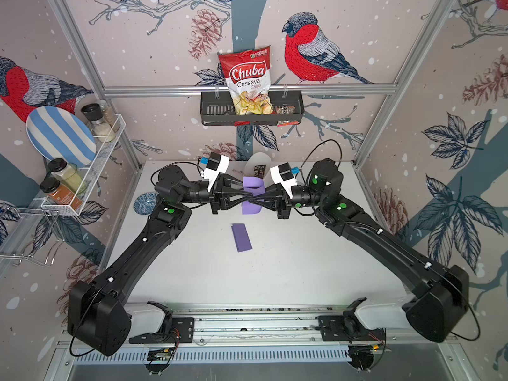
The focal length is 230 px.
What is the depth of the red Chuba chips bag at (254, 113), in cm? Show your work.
Edge pixels: (235, 114), (272, 112)
Actual size ≈ 14.3 cm
Size in pixels = √((272 - 235)² + (114 - 112)²) = 37 px
Distance = focal length · actual size / size in pixels = 230 · 14.3 / 37 = 88.9 cm
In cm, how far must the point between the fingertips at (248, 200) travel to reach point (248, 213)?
4.7
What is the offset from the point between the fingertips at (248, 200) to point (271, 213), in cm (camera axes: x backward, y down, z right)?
-0.4, 3.7, 6.0
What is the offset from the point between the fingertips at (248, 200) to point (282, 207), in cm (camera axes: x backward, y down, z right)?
0.8, 1.9, 8.8
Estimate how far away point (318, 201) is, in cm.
59.2
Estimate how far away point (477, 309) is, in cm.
66.7
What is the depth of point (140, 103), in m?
1.024
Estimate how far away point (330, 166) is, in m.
0.554
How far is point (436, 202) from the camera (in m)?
0.793
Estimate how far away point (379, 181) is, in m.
1.123
